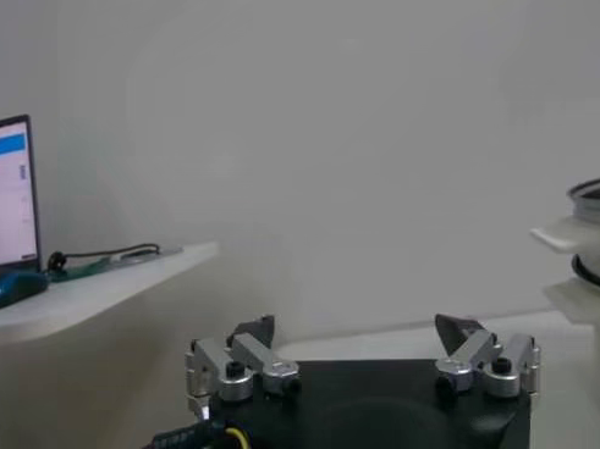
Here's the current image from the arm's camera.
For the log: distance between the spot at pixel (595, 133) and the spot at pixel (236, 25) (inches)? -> About 23.9 inches.
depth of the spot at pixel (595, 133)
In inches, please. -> About 22.6 inches.
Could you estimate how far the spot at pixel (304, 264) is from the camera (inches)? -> About 28.6 inches.
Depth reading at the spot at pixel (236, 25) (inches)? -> About 27.5 inches.
